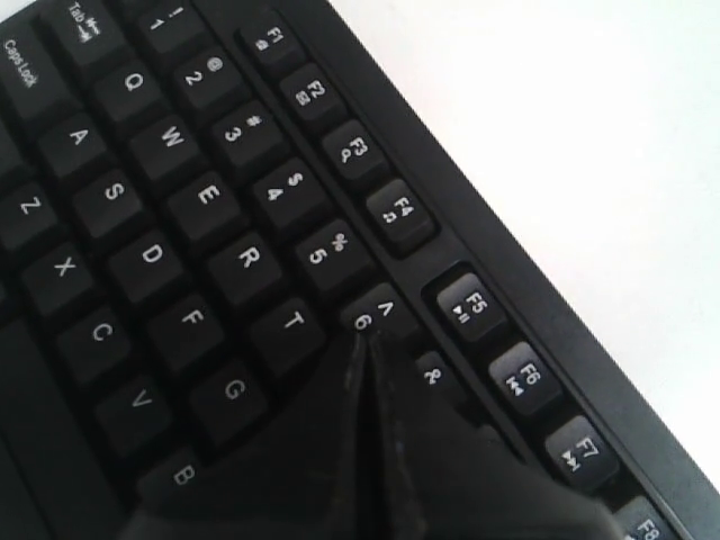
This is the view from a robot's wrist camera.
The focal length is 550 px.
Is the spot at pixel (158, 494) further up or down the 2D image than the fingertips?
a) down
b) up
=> a
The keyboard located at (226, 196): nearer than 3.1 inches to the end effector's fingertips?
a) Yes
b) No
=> a
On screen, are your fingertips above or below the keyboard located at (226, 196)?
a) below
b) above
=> a
